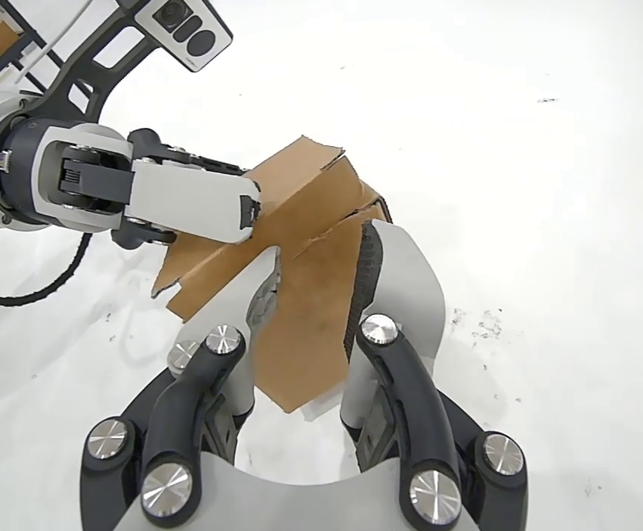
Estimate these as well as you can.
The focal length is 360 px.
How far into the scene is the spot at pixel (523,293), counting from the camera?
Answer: 18.3 centimetres.
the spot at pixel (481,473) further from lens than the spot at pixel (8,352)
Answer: No.
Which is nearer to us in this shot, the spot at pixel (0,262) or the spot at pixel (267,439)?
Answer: The spot at pixel (267,439).
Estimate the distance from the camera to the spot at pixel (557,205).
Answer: 19.8 centimetres.
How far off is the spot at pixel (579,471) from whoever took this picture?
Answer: 14.3 centimetres.
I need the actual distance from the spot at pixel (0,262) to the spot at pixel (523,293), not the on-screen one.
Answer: 49.8 centimetres.
